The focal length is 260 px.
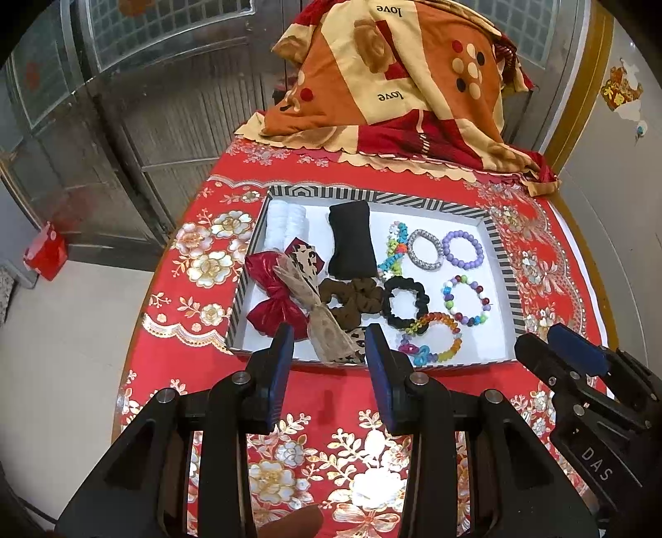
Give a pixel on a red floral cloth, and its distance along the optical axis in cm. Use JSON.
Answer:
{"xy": [198, 265], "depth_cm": 30.7}

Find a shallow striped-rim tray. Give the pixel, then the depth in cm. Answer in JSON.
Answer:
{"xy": [502, 255], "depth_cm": 29.2}

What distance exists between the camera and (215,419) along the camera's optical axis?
0.059 metres

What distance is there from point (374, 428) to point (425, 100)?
0.593 metres

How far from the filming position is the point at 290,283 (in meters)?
0.242

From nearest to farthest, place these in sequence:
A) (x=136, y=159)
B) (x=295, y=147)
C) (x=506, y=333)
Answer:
(x=506, y=333) < (x=295, y=147) < (x=136, y=159)

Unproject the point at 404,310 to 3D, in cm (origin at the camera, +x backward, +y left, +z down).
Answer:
(-28.1, -8.7, 4.6)

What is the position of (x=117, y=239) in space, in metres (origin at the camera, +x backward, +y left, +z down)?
(-1.203, 1.331, -0.197)

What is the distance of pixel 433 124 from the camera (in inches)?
18.11

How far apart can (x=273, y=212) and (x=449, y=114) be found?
0.427m

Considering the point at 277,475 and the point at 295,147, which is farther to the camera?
the point at 295,147

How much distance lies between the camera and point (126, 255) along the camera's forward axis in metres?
1.281

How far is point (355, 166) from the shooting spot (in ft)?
1.394

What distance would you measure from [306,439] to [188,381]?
0.140 m

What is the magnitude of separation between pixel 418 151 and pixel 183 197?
1.008m

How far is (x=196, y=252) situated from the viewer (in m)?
0.316

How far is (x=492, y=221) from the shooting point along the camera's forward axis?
0.316 m

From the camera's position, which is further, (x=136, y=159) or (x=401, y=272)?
(x=136, y=159)

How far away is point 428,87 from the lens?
0.404 meters
